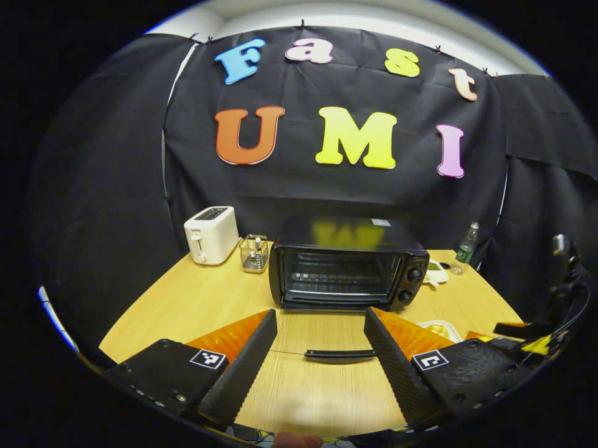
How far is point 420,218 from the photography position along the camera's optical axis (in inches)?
30.13

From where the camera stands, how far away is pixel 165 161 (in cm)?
71.0

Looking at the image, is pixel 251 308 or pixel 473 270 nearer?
pixel 251 308

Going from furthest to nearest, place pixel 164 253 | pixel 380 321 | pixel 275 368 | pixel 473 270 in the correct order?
pixel 164 253
pixel 473 270
pixel 275 368
pixel 380 321

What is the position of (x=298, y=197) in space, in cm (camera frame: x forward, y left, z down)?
(79.8, 0.3, -12.1)

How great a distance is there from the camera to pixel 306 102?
2.279ft

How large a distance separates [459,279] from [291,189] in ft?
2.408

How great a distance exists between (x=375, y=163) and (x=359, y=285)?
1.900ft

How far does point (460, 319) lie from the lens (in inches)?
12.20

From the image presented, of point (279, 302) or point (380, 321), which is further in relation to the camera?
point (279, 302)

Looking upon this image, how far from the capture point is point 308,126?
730 mm

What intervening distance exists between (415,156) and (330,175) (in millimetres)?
388

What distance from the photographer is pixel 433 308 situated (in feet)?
1.229

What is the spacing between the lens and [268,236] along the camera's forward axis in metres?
0.856

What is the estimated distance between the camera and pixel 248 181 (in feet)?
2.607

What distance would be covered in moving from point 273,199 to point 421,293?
25.98 inches

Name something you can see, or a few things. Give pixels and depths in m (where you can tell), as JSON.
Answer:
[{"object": "small wire basket", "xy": [253, 253]}, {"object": "white toaster", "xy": [210, 234], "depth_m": 0.548}, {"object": "black electric oven", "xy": [345, 271], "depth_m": 0.481}]

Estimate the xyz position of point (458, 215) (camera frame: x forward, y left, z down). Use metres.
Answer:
(0.728, -0.754, -0.053)
